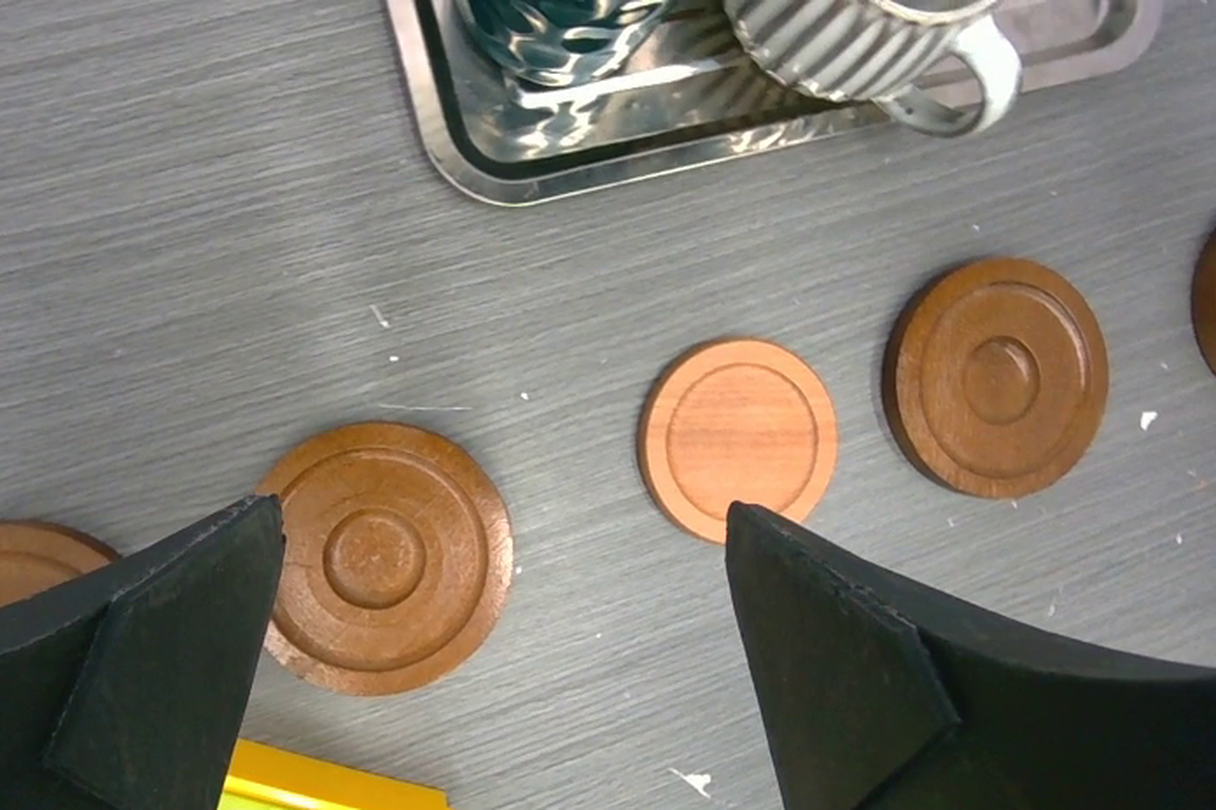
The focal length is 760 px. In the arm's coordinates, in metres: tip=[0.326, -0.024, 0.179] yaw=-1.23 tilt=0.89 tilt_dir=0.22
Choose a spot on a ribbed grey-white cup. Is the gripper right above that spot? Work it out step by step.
Ribbed grey-white cup: at (851, 51)
Going straight down, the gripper lands at: (450, 472)
Gap right in the picture ≈ 0.143 m
Gap up in the picture ≈ 0.156 m
Picture right, in the arm's axes = (cos(yaw), sin(yaw)) = (cos(-1.23), sin(-1.23)) = (0.334, -0.942)
Picture up, in the arm's axes = (-sin(yaw), cos(yaw)) = (0.942, 0.334)
Move = gap right * picture right + gap up * picture up = 0.143 * (0.334, -0.942) + 0.156 * (0.942, 0.334) = (0.195, -0.083) m
Target = tip + move = (0.326, -0.024) + (0.195, -0.083) = (0.521, -0.107) m
Distance to move = sqrt(0.195^2 + (-0.083)^2) = 0.212 m
Lined up (within 0.02 m)? 0.212 >= 0.02, so no
